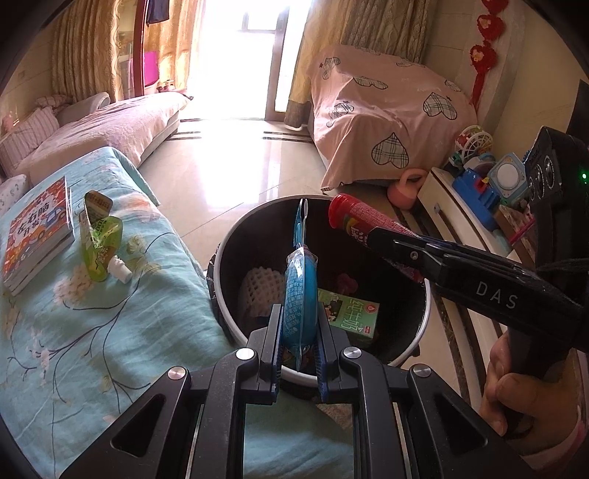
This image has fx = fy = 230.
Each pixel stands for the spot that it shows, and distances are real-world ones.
need distance the spot at (x=305, y=84) to the spot at (x=124, y=320)
Measured point to point, the spot at (x=305, y=84) and the spot at (x=124, y=320) are 1886 mm apart.
need distance the spot at (x=265, y=286) to the spot at (x=331, y=188)
Measured point to point, the spot at (x=265, y=286) and the spot at (x=331, y=188) are 1005 mm apart.
need distance the spot at (x=278, y=224) to the spot at (x=370, y=275)
Measured point to point, the spot at (x=278, y=224) and the spot at (x=370, y=275) are 138 mm apart.
Estimate how far from the lens the spot at (x=265, y=286) is.
From the look of it, the spot at (x=265, y=286) is 229 mm from the camera.
Is the spot at (x=278, y=224) in excess of 510 mm from the lens? Reply YES or NO.
NO
Which one is closer to the lens, the spot at (x=124, y=320) or the spot at (x=331, y=188), in this image?
Out of the spot at (x=124, y=320) and the spot at (x=331, y=188), closest to the camera is the spot at (x=124, y=320).
Which has the larger depth value, the spot at (x=363, y=83) or the spot at (x=370, y=275)?
As for the spot at (x=363, y=83) and the spot at (x=370, y=275), the farther away is the spot at (x=363, y=83).
From this vantage point, how far off is the spot at (x=305, y=84)?
The photo places the spot at (x=305, y=84) at a depth of 1420 mm.
